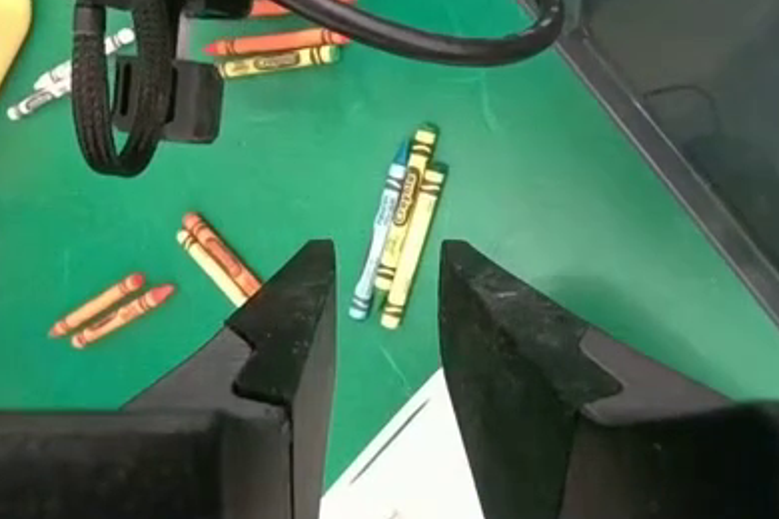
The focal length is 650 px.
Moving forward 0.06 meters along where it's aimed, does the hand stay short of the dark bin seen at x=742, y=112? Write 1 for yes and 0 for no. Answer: 1
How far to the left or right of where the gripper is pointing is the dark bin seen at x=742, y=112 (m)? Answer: 0.140 meters to the right.
